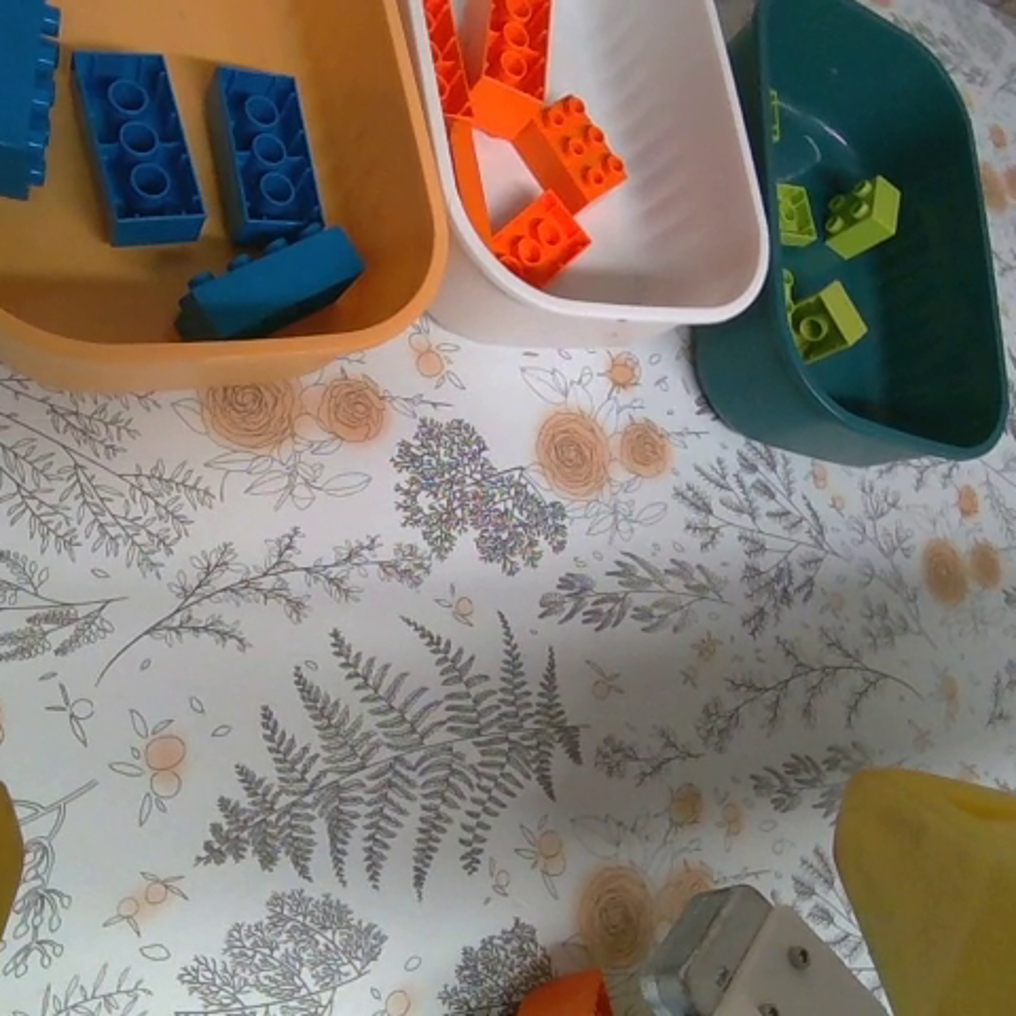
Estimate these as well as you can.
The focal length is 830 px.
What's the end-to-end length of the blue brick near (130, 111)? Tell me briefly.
7 cm, roughly.
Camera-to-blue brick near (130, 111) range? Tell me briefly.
About 28 cm.
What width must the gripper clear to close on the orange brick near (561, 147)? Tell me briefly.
Just about 4 cm.
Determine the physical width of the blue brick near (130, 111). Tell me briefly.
Close to 3 cm.
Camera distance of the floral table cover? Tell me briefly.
Maybe 31 cm.
